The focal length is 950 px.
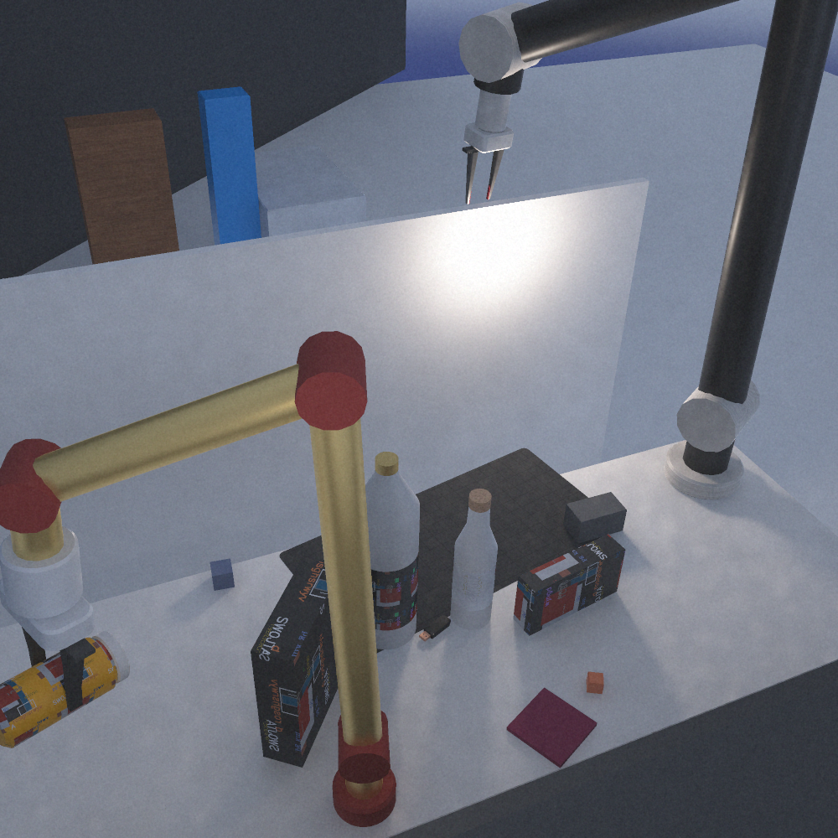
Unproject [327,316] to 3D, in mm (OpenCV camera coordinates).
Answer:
(-165, -185, 1708)

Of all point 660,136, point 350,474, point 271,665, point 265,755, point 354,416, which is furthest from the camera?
point 660,136

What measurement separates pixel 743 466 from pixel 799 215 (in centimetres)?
301.1

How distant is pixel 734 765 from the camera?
951mm

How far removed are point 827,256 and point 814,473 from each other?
5.080ft

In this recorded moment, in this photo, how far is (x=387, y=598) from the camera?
1286 millimetres

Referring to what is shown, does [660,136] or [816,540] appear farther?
[660,136]

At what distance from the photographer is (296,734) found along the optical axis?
45.40 inches

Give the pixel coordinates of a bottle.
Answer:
(474, 566)

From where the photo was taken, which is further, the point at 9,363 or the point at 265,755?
the point at 9,363

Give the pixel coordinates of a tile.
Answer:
[551,726]

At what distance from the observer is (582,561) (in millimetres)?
1372

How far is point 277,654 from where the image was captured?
1079mm

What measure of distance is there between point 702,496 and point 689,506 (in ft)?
0.103

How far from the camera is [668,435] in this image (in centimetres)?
293.5

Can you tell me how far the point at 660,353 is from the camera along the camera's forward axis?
332.3 cm

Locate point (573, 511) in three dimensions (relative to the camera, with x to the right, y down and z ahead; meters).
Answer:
(0.248, 0.149, 1.524)

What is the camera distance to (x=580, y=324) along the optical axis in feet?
6.470

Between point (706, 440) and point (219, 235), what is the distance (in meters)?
2.184
